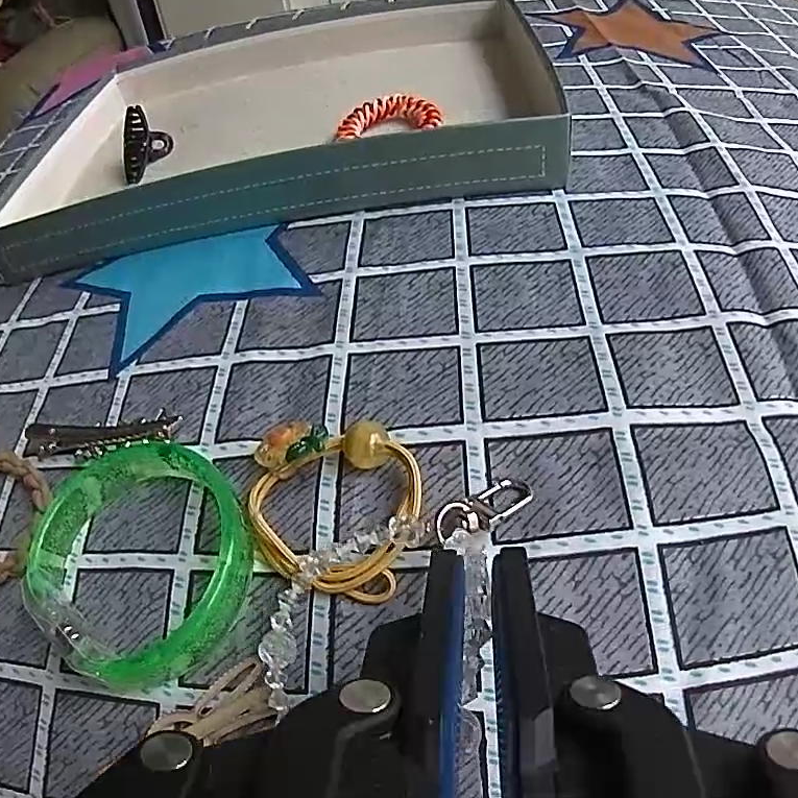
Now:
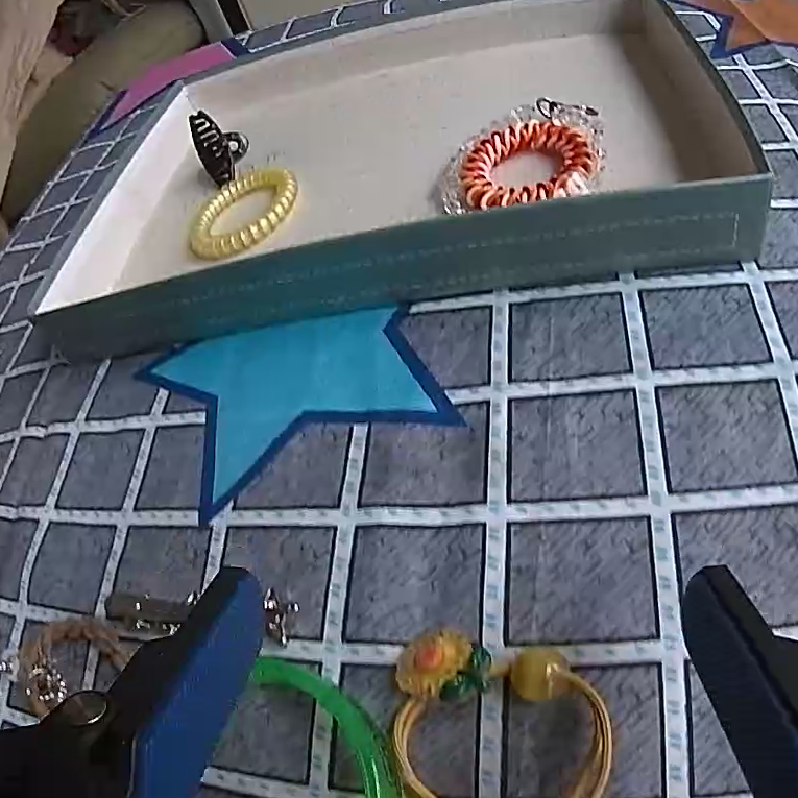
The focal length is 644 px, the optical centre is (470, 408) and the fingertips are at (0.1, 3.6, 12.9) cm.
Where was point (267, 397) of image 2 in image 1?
[170, 288]
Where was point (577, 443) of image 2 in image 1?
[406, 302]
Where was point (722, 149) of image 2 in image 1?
[541, 108]
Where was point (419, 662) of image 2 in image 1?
[272, 438]
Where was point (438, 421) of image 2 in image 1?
[301, 294]
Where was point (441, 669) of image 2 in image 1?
[289, 440]
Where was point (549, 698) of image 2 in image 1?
[373, 463]
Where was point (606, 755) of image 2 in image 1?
[415, 496]
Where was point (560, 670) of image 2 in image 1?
[382, 440]
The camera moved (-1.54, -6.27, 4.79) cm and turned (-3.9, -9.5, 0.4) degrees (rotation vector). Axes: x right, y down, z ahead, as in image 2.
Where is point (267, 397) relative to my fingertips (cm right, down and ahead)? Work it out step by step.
In image 1: (170, 288)
Lens distortion: too large to triangulate
Depth by eye: about 21.2 cm
Right of the camera: about -6.9 cm
Down from the camera: about -0.4 cm
From the fingertips = (right, down, depth) - fingertips = (-6.9, -0.4, 21.2) - (0.1, 3.6, 12.9) = (-7.0, -4.0, 8.3) cm
Between the fingers? no
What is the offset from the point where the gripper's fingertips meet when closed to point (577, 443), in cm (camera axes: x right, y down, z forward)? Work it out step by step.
In image 1: (406, 302)
Lens distortion: small
With the camera's turn undone = (406, 302) rotated by (3.9, 9.5, -0.4) degrees = (512, 257)
Shift in y = 257 - 443 = -186 px
Pixels from centre = 257 - 408 = -151 px
Depth = (focal length * move down - pixels from centre * move ahead) / shift = (644 * (-6.27) - (-151) * 4.79) / (-186) = (-4037.88 - (-723.29)) / (-186) = -3314.59 / (-186) = 17.8 cm
Right of the camera = (x - centre x) * depth / focal length = (577 - 470) * 17.8 / 644 = 3.0 cm
Down from the camera = (y - centre y) * depth / focal length = (443 - 408) * 17.8 / 644 = 1.0 cm
From the fingertips = (right, down, depth) - fingertips = (3.0, 1.0, 17.8) - (0.1, 3.6, 12.9) = (2.9, -2.6, 4.9) cm
Between the fingers? no
